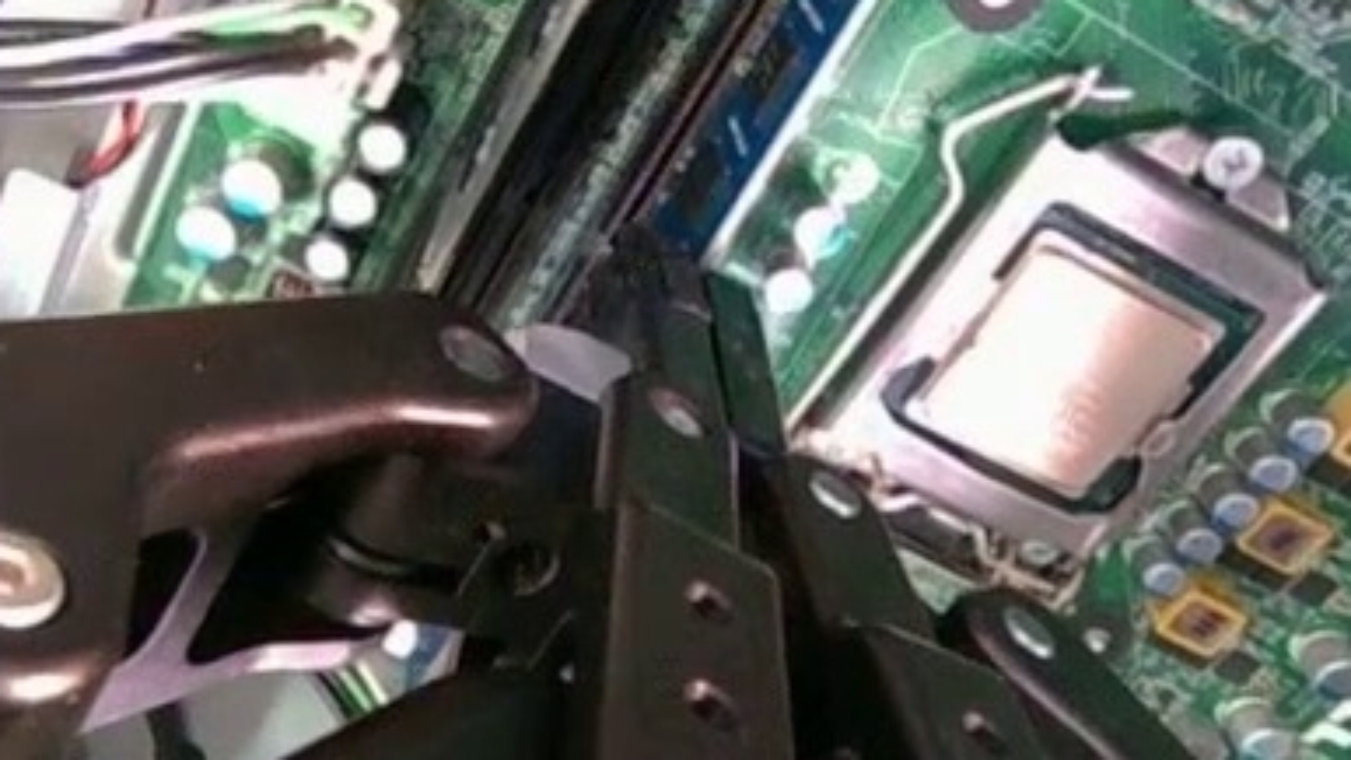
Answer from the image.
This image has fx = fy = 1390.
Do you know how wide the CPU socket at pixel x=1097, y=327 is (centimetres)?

roughly 5.7 centimetres

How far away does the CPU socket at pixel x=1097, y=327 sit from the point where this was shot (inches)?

roughly 7.2 inches

